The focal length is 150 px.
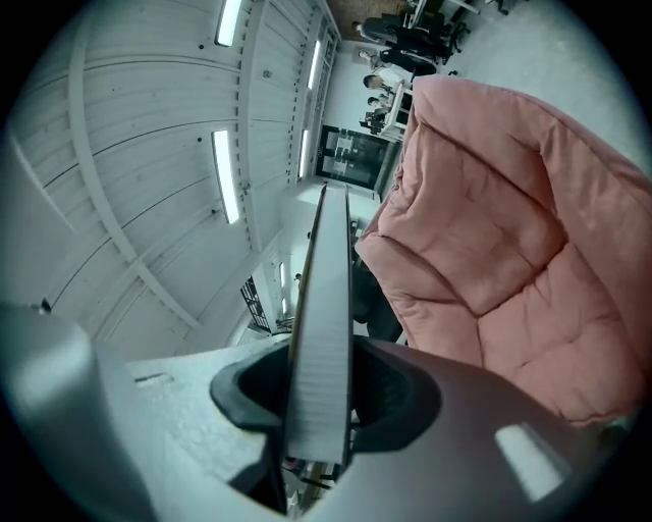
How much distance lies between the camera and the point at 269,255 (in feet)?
13.648

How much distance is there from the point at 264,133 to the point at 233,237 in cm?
223.4

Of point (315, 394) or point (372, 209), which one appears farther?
point (372, 209)

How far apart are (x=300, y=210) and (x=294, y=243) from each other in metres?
1.040

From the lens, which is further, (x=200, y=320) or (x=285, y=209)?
(x=285, y=209)

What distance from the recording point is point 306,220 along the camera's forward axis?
13.684 ft

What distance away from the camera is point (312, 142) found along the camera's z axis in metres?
4.323

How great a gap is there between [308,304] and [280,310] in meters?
5.708

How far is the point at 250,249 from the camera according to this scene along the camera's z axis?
3.535 m

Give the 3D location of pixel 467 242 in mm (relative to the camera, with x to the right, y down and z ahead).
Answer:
(435, -56, 379)

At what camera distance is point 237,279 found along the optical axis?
297.3 cm

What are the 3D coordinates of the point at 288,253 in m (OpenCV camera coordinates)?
(-1.244, -0.216, 4.846)

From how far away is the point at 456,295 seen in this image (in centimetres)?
43.2

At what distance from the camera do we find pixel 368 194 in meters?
5.024

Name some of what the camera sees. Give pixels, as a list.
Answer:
- pink seat (509, 245)

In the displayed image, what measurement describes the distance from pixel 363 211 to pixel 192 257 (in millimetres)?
3952

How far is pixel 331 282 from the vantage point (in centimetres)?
10.1

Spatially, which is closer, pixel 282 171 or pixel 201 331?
pixel 201 331
